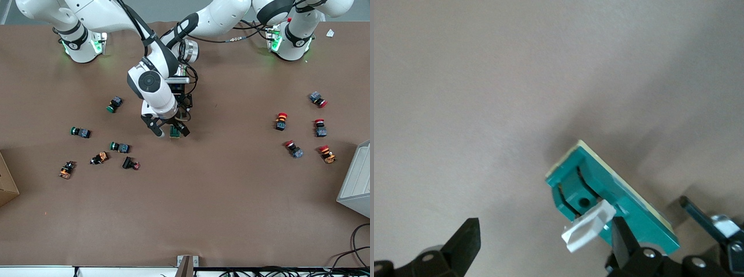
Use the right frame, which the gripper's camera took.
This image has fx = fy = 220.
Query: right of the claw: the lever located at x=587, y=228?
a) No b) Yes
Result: b) Yes
